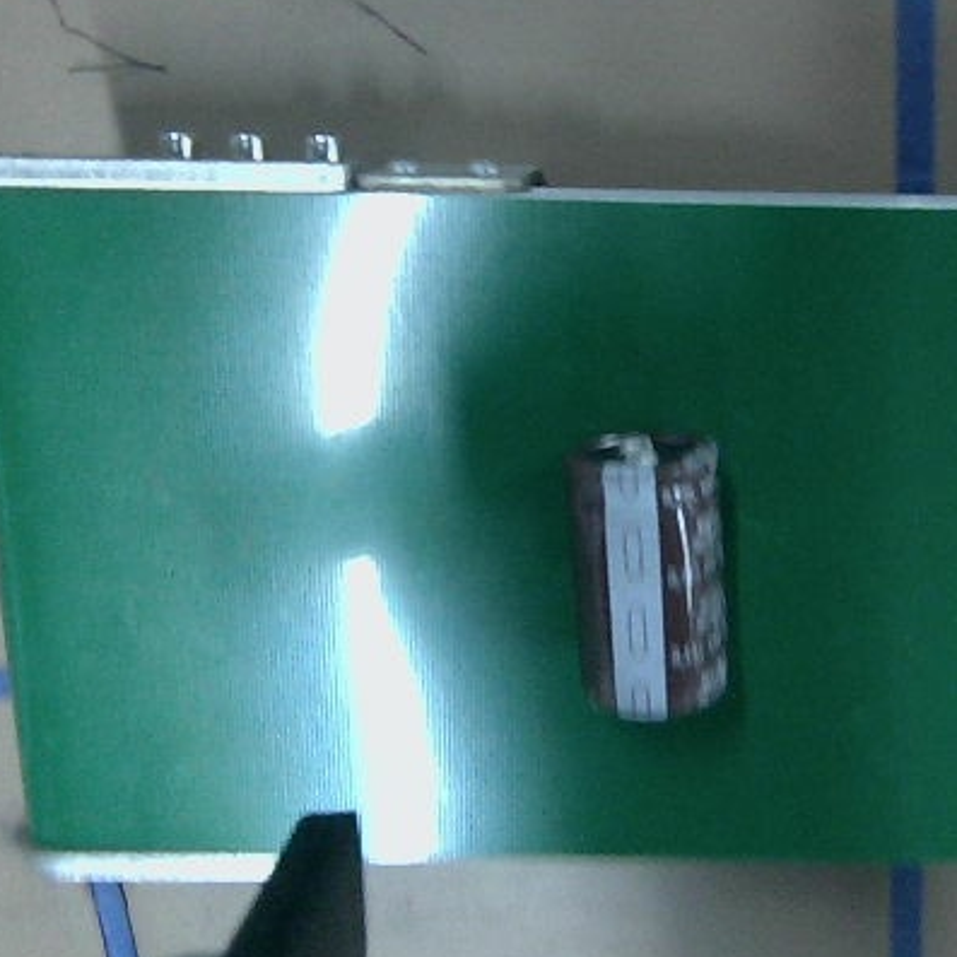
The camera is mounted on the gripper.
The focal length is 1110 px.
Q1. Is the gap between the fingertips and the capacitor smaller than 3 centimetres? (yes/no)
A1. No

